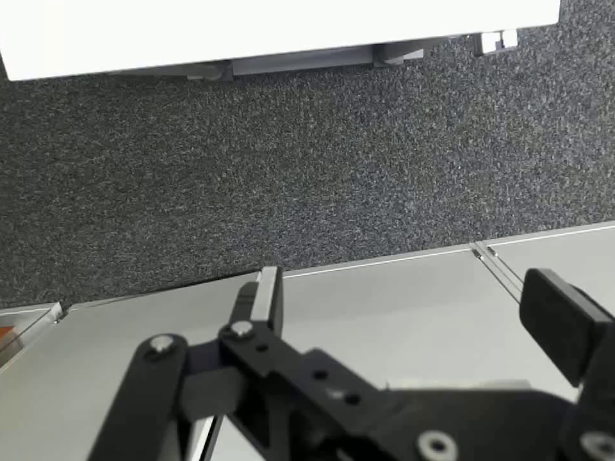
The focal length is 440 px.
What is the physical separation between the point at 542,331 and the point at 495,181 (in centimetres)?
120.3

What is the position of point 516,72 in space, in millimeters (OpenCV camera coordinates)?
(555, -419, 1155)

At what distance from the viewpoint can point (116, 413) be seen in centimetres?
8.6

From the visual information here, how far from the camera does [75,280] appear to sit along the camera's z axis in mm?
1395

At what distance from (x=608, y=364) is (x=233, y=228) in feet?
4.142

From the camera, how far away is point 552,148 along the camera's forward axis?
1.208 m

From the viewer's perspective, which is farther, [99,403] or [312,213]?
[312,213]

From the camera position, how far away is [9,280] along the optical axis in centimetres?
140.5

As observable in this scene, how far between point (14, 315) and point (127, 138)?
0.667 meters

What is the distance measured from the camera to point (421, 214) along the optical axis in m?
1.282

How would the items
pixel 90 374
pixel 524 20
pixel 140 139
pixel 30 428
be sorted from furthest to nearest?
1. pixel 140 139
2. pixel 90 374
3. pixel 30 428
4. pixel 524 20

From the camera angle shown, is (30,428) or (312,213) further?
(312,213)

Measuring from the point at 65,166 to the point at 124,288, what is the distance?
405mm

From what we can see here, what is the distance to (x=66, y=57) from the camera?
1.614ft

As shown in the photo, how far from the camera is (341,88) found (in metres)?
1.187

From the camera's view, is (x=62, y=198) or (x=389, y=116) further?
(x=62, y=198)

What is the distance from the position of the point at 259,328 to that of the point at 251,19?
45.2 centimetres

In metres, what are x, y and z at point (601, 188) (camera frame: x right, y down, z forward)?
(0.835, -0.119, 1.235)

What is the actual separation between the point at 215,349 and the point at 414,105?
3.879 feet

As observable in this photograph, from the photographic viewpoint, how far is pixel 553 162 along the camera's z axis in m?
1.220

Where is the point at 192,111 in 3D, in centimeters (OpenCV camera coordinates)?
(-31.9, -33.2, 122.3)

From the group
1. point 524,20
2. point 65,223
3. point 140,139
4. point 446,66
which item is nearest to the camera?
point 524,20

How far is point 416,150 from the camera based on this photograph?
122.8 centimetres
